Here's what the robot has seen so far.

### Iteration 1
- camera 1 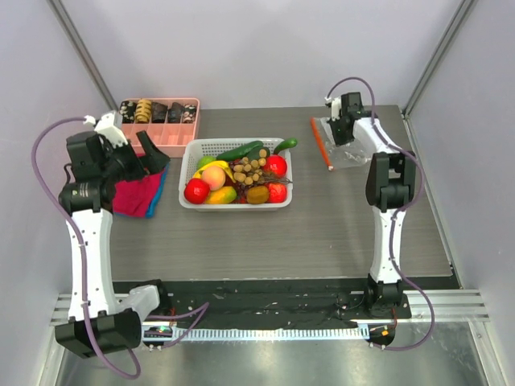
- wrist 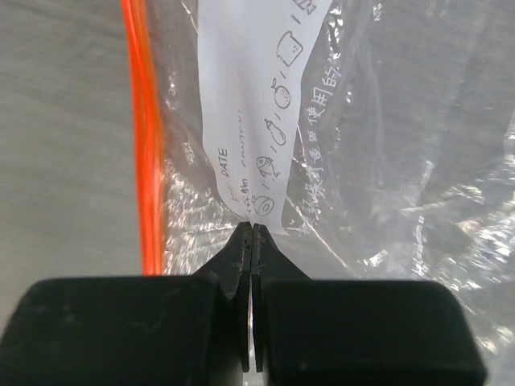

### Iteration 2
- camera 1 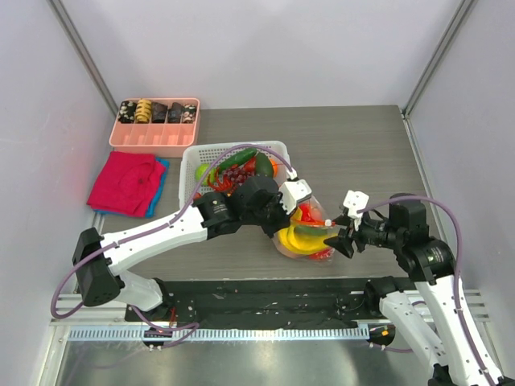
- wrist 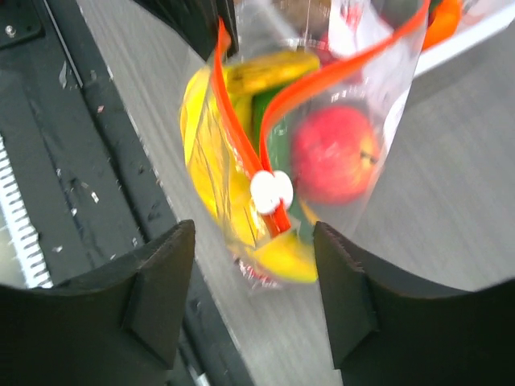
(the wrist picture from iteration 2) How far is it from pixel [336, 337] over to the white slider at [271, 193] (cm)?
~5.6 centimetres
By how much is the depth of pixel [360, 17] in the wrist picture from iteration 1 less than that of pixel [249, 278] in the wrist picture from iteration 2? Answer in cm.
18.4 centimetres
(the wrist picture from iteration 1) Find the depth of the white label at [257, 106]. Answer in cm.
~13.8 centimetres
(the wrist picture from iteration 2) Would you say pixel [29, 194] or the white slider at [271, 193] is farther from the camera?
Pixel [29, 194]
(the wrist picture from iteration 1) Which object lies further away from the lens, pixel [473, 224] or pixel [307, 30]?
Pixel [473, 224]
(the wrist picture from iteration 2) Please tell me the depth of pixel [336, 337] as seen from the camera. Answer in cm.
~11.2 centimetres
